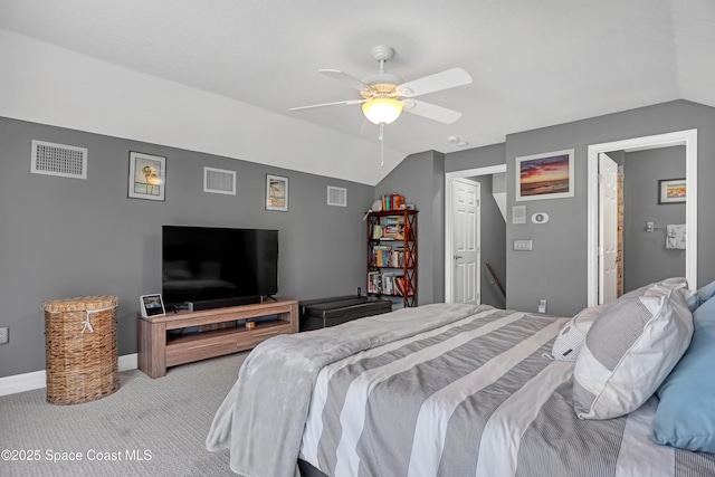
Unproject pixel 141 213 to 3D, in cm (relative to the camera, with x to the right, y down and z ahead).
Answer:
(-209, -24, 364)

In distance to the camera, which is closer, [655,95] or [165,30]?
[165,30]

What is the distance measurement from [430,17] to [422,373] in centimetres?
198

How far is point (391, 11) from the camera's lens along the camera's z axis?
7.11ft

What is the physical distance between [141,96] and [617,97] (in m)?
4.20

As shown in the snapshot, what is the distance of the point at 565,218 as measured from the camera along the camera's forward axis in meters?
4.12

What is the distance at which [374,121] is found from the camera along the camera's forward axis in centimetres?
253

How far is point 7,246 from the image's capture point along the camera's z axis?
294cm

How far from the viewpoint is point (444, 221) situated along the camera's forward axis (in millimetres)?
5488

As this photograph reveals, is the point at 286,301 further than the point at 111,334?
Yes

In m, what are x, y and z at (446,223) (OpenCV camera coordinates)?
(1.30, -0.21, 5.48)

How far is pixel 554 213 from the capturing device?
420cm

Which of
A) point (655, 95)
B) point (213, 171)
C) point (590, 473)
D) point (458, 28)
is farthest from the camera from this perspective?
point (213, 171)

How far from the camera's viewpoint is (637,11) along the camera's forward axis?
83.7 inches

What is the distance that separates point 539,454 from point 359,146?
4.46 metres

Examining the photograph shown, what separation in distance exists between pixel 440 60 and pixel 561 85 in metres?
1.17

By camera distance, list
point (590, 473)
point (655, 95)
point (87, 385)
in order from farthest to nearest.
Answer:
point (655, 95), point (87, 385), point (590, 473)

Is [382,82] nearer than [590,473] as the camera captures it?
No

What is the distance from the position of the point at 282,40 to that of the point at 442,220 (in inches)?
143

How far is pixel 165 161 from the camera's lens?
150 inches

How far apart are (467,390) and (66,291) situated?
135 inches

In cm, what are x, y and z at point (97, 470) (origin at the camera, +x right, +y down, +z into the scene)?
(-134, 120, 194)

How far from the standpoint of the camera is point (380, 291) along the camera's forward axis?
5.70 m
